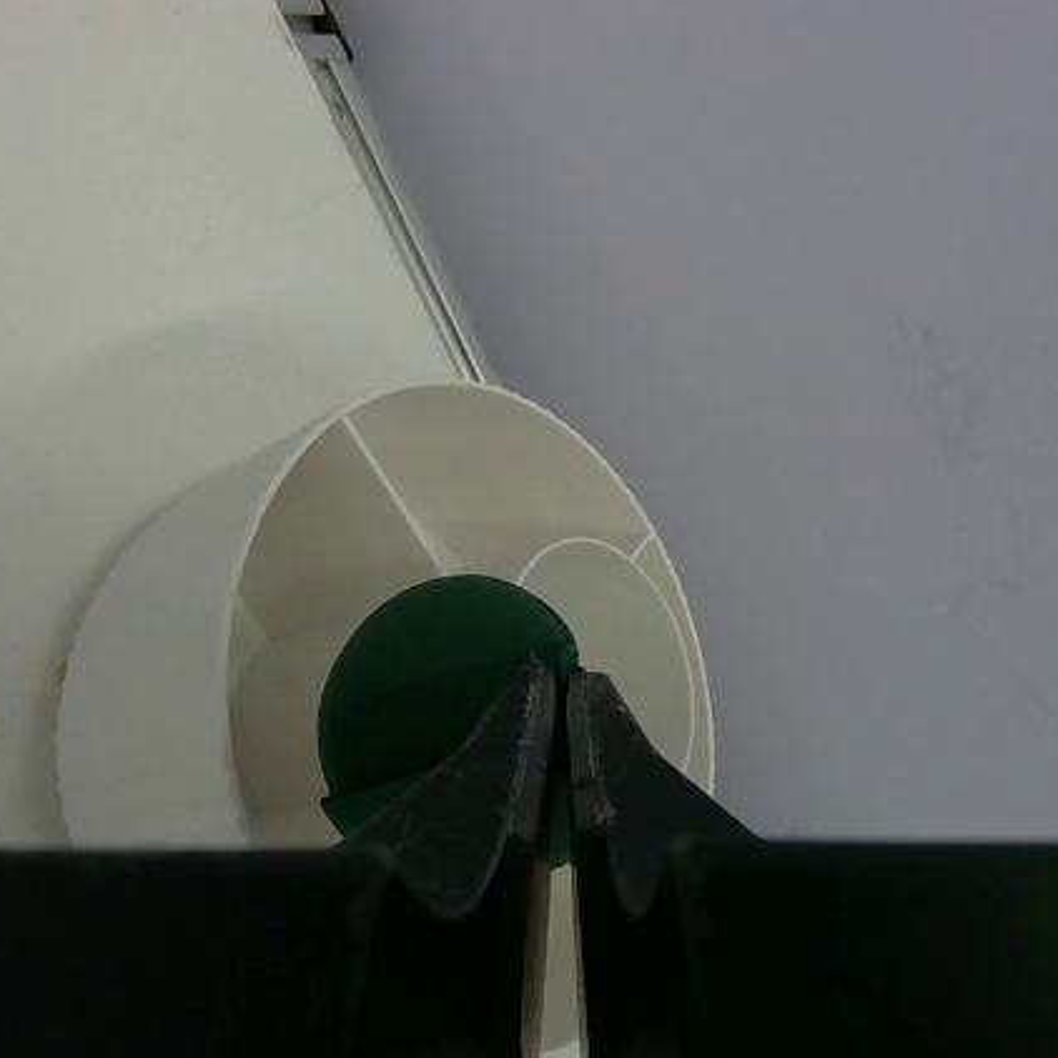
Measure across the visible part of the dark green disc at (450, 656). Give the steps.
True span ~ 4.2 cm
Edges: (319, 752), (536, 594)
Span in pixels = sqrt((536 - 319)**2 + (752 - 594)**2) = 268 px
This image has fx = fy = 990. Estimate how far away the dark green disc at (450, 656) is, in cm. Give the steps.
Distance from the camera = focal length * true span / span in pixels = 990 * 4.2 / 268 = 15.5 cm
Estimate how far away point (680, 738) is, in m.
0.23
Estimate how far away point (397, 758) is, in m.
0.15
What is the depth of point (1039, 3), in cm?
29.2
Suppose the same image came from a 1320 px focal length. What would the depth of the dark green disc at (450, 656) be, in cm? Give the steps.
Distance from the camera = focal length * true span / span in pixels = 1320 * 4.2 / 268 = 20.7 cm
